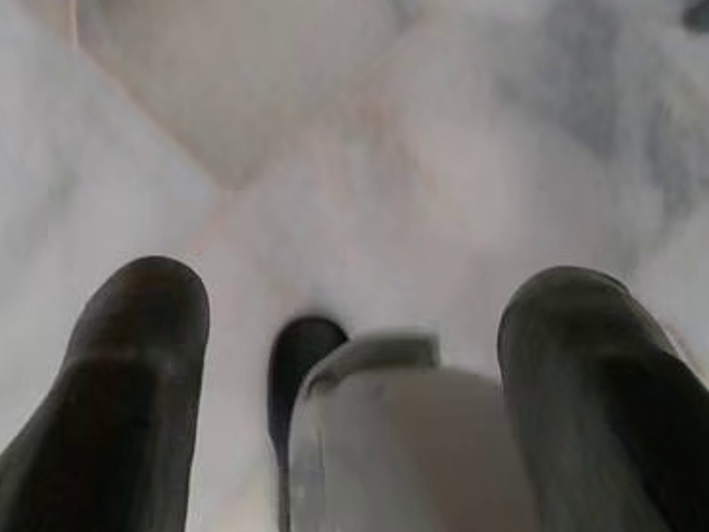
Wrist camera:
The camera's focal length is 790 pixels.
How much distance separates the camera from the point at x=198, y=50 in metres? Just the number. 0.617
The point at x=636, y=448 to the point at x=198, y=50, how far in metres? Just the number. 0.596
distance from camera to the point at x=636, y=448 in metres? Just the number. 0.071
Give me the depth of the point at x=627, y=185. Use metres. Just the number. 0.675
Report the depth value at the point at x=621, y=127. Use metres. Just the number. 0.673
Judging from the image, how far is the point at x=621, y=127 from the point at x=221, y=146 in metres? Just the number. 0.333
